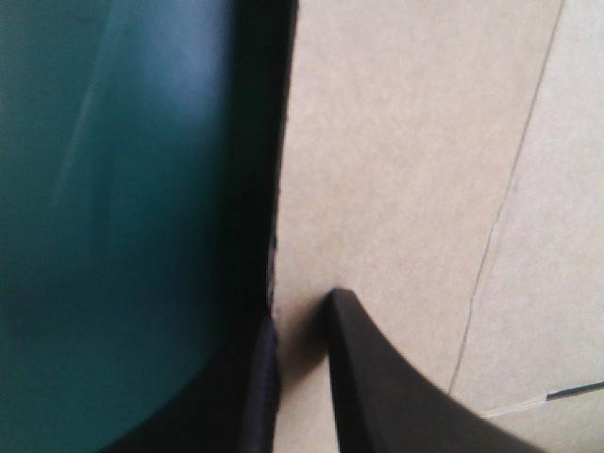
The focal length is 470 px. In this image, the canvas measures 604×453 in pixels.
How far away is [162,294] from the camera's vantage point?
10.8cm

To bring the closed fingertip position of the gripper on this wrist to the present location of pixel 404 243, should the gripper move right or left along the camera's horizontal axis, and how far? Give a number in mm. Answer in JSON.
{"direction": "right", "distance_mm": 27}

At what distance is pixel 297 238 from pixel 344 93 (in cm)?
3.4

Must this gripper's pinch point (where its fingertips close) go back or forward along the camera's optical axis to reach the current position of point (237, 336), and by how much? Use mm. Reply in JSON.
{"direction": "back", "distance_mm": 27}

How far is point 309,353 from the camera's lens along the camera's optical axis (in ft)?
0.395

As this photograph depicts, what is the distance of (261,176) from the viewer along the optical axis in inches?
4.26

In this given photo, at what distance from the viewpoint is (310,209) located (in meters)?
0.105

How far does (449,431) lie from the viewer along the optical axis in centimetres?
6.1

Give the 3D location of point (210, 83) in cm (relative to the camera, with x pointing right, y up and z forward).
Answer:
(-1.8, 2.5, 9.6)

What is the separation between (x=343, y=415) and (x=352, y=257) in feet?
0.121

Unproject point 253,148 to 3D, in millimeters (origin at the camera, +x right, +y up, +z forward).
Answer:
(-10, 12, 105)

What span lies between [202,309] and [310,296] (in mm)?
26

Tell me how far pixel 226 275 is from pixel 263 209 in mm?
18

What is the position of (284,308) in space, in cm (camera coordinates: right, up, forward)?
(-0.3, -2.5, 11.0)

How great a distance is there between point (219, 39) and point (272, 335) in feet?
0.200

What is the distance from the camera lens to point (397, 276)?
5.05 inches

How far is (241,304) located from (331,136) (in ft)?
0.159

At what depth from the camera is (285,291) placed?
4.26 inches

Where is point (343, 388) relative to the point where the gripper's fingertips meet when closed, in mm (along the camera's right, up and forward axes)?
(7, -5, -28)

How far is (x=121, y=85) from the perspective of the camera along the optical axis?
0.090 meters

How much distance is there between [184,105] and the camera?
0.096 m

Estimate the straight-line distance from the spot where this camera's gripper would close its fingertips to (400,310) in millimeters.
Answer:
31
